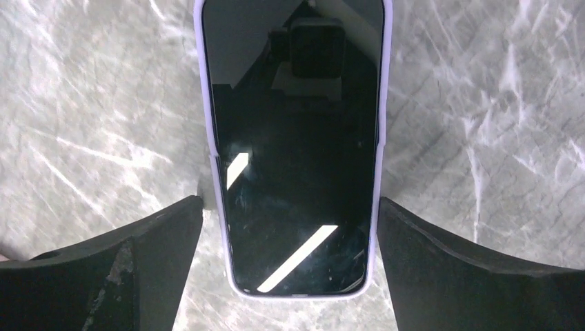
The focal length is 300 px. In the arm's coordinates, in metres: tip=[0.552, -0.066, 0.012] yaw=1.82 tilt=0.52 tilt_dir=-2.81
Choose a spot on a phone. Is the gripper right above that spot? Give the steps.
Phone: at (293, 53)
Spot straight below the gripper: (286, 201)
Gap right in the picture ≈ 0.004 m
Gap up in the picture ≈ 0.070 m
Picture right, in the arm's axes = (cos(yaw), sin(yaw)) = (cos(1.82), sin(1.82)) = (-0.247, 0.969)
Picture up, in the arm's axes = (-sin(yaw), cos(yaw)) = (-0.969, -0.247)
Move = gap right × picture right + gap up × picture up = 0.004 × (-0.247, 0.969) + 0.070 × (-0.969, -0.247) = (-0.069, -0.013) m
Target = tip + move = (0.552, -0.066) + (-0.069, -0.013) = (0.483, -0.079) m
Length of the move = √((-0.069)² + (-0.013)²) = 0.070 m
Lined up (within 0.02 m)? 0.070 ≥ 0.02, so no
